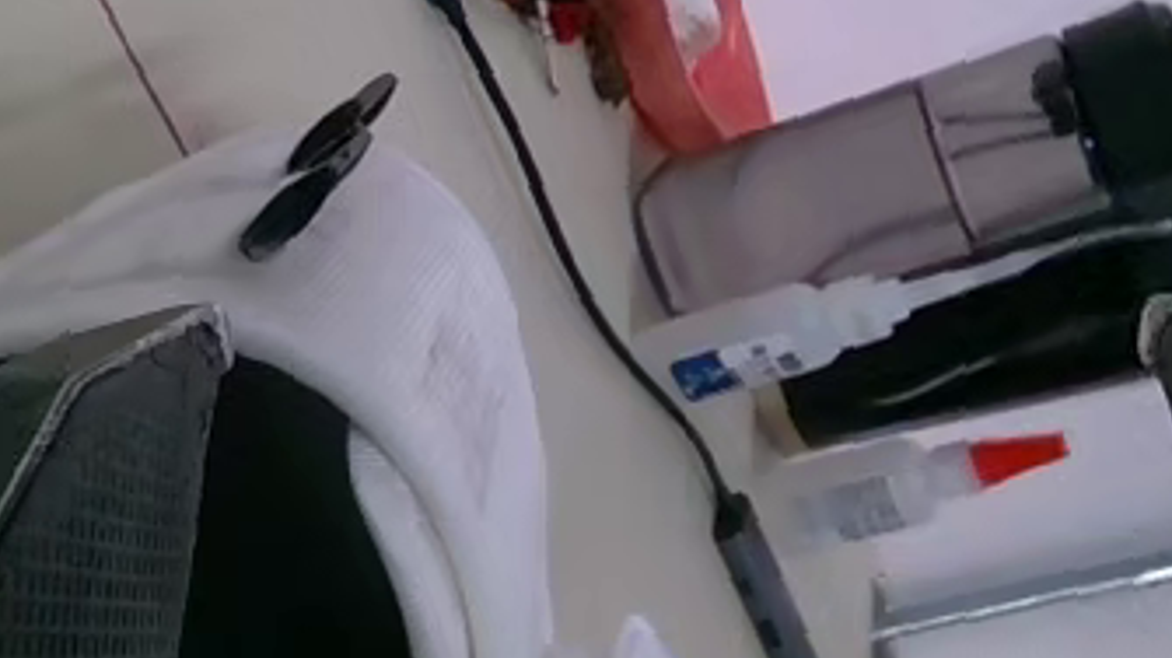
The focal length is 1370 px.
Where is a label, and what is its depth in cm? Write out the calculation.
Pixel: (753, 362)
Edges: (678, 381), (797, 353)
Size in pixels = √((797 − 678)² + (381 − 353)²) = 122 px
Physical size ≈ 4.6 cm
Distance = focal length × physical size / size in pixels = 1370 × 4.6 / 122 = 51.7 cm
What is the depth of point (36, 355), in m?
0.088
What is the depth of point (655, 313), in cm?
53.8
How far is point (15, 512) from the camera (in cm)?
6.8
